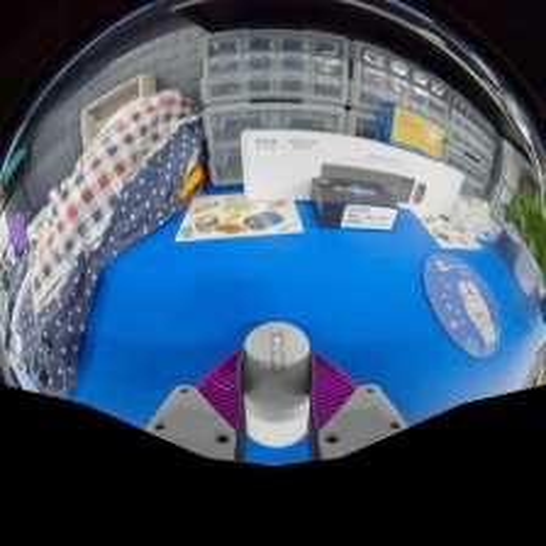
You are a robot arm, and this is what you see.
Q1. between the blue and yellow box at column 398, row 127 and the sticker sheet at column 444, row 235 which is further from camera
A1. The sticker sheet.

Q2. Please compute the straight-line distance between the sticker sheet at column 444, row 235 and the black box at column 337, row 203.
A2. 28.8 cm.

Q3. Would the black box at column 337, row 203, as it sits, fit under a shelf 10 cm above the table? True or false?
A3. True.

